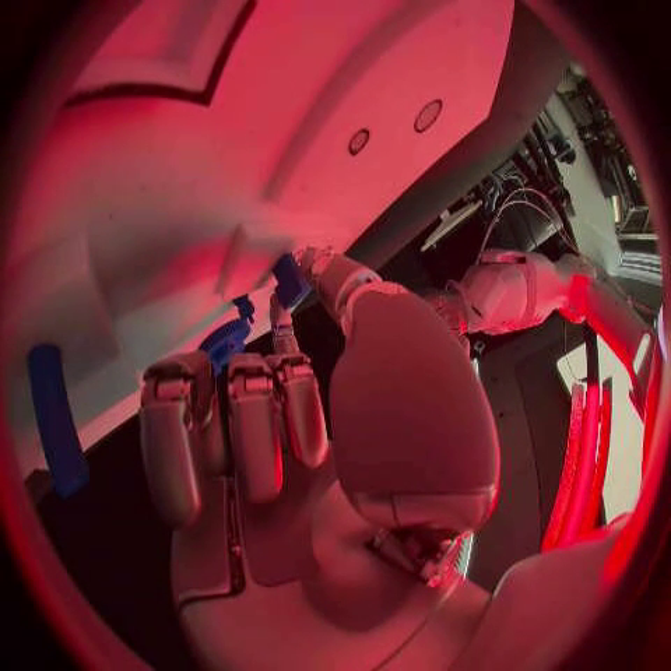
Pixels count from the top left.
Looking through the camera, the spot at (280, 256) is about 121 millimetres away.
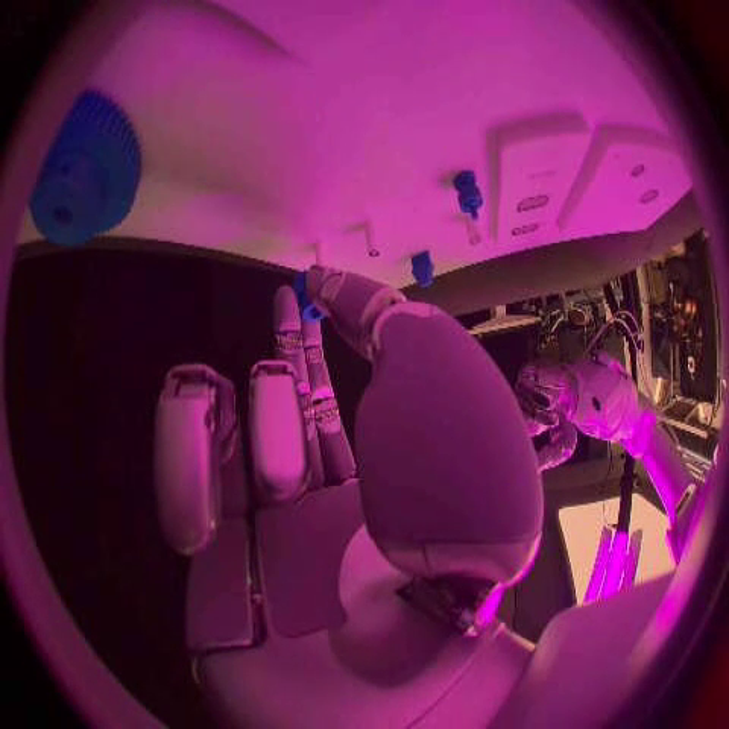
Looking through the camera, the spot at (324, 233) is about 125 millimetres away.
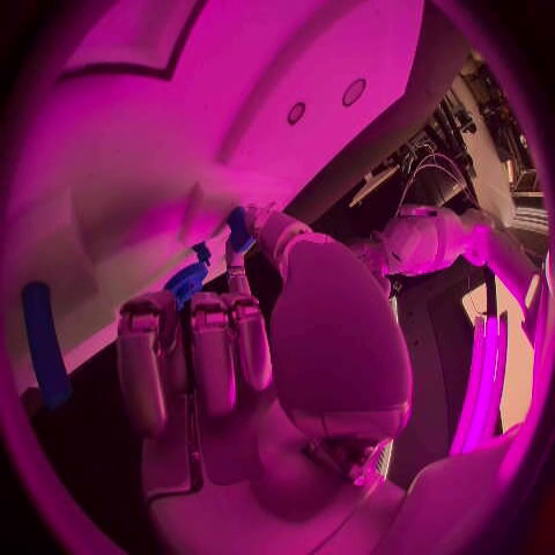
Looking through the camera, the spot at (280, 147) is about 88 millimetres away.
